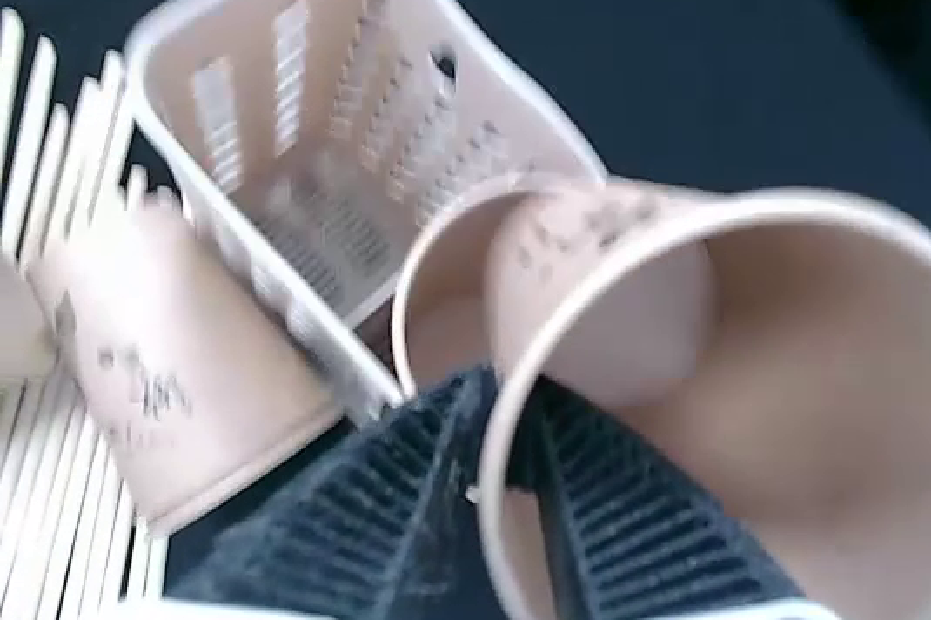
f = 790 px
Operator: On which side should I place a label so it sits over the paper cup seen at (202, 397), right or left?
Robot: left
Operator: Which side of the image, right or left, is nearer to the paper cup?
Robot: left
